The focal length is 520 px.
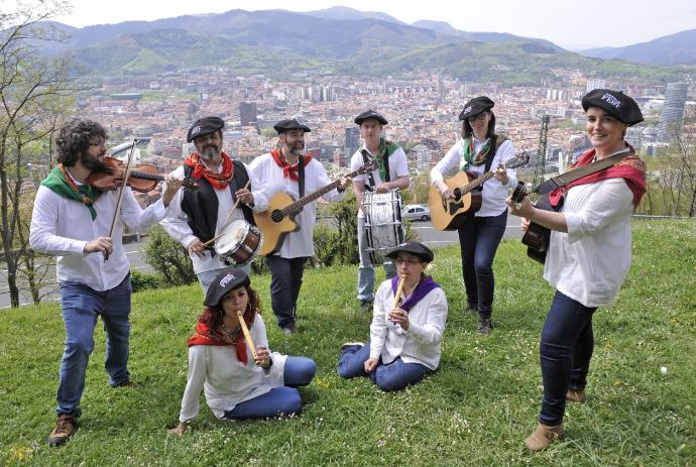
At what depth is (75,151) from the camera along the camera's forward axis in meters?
4.07

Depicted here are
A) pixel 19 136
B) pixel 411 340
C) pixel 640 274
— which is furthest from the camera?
pixel 19 136

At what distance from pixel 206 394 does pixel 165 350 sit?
185 cm

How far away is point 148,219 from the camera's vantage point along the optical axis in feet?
15.0

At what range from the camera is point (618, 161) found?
314cm

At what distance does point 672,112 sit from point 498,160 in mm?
45127

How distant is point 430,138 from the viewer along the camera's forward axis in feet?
154

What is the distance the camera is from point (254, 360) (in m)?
4.11

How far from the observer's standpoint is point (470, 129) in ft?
18.2

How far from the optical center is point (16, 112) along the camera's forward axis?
40.2ft

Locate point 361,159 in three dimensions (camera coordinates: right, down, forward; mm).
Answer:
(161, -869, 6125)

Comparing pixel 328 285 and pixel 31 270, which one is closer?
pixel 328 285

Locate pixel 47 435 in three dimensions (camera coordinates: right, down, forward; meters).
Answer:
(-2.48, 1.67, 4.29)

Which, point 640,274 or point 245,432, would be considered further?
point 640,274

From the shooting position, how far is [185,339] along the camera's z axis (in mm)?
6234

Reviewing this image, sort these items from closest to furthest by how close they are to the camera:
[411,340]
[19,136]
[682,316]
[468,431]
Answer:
[468,431], [411,340], [682,316], [19,136]

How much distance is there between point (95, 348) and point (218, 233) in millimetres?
2438

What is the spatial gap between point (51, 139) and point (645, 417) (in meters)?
13.8

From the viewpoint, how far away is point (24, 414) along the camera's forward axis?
181 inches

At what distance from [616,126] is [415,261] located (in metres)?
1.97

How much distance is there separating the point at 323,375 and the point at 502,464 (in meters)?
1.97

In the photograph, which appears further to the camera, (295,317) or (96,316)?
(295,317)

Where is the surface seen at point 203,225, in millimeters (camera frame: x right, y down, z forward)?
(-1382, -77, 4957)
